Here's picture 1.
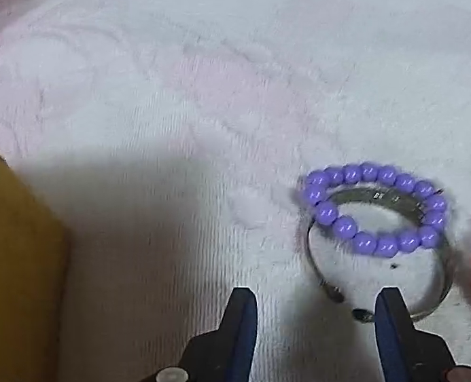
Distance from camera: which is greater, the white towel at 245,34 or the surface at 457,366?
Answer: The white towel at 245,34.
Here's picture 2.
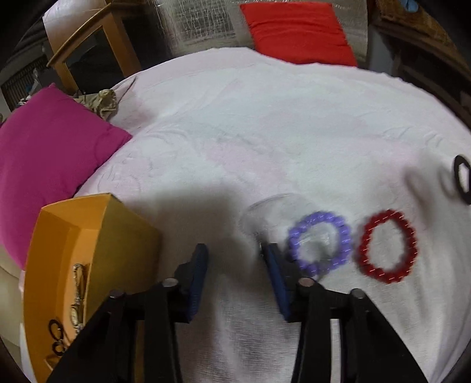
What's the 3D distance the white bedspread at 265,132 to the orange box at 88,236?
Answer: Approximately 248 millimetres.
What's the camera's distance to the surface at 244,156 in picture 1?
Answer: Around 181 millimetres.
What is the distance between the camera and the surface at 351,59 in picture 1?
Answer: I'd estimate 207 millimetres.
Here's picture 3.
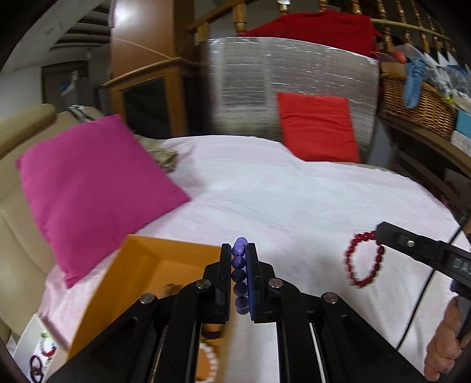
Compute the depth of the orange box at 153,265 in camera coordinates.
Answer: 285 millimetres from the camera.
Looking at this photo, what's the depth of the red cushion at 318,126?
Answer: 736 millimetres or so.
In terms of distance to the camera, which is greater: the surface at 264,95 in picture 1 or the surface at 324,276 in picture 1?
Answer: Probably the surface at 264,95 in picture 1.
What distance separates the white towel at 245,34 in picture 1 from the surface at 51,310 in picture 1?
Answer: 179 millimetres or so.
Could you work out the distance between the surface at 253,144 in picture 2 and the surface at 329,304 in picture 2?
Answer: roughly 167 millimetres
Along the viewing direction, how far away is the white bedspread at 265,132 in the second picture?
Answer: 196 millimetres, roughly.
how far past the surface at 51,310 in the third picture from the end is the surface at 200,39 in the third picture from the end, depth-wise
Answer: I'd say 92 millimetres.
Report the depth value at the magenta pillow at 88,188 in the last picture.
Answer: Close to 276 millimetres.
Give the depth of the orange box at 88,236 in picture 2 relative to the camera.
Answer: About 164 millimetres from the camera.
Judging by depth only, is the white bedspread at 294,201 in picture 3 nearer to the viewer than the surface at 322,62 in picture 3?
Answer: yes
